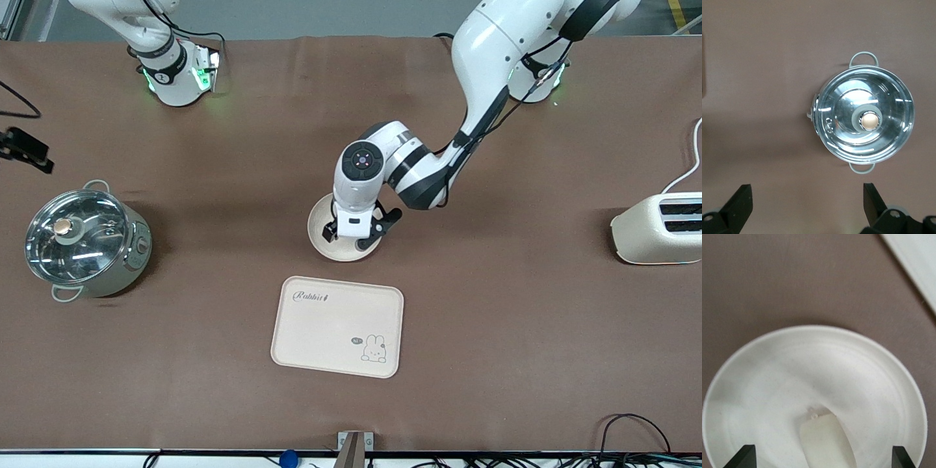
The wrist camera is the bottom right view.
Q: side-to-side offset of the plate at [766, 370] from fingertips
A. left: 52 millimeters B. right: 52 millimeters
A: A
Q: In this picture, how far from the camera is the plate at [766, 370]?
A. 200 millimeters B. 398 millimeters
A: A
